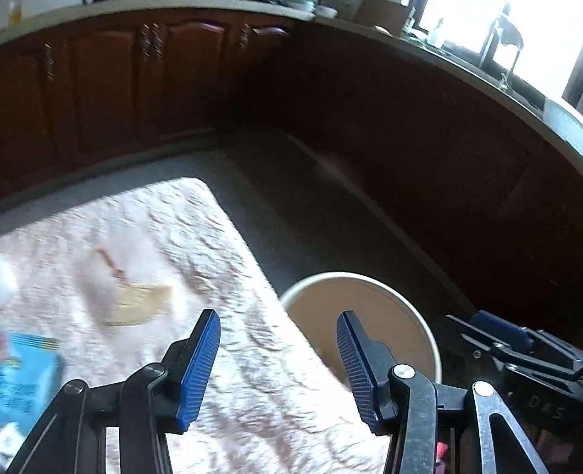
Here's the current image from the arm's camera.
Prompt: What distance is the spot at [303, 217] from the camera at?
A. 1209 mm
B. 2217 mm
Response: A.

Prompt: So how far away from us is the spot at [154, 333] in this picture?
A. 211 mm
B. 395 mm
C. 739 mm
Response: A.

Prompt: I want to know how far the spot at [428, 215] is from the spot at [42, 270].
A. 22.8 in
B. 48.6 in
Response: B.

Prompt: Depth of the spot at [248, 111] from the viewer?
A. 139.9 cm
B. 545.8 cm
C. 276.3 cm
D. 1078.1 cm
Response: A.

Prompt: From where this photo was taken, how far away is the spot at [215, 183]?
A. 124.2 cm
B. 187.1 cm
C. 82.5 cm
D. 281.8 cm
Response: A.

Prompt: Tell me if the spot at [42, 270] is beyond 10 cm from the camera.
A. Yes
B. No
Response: A.

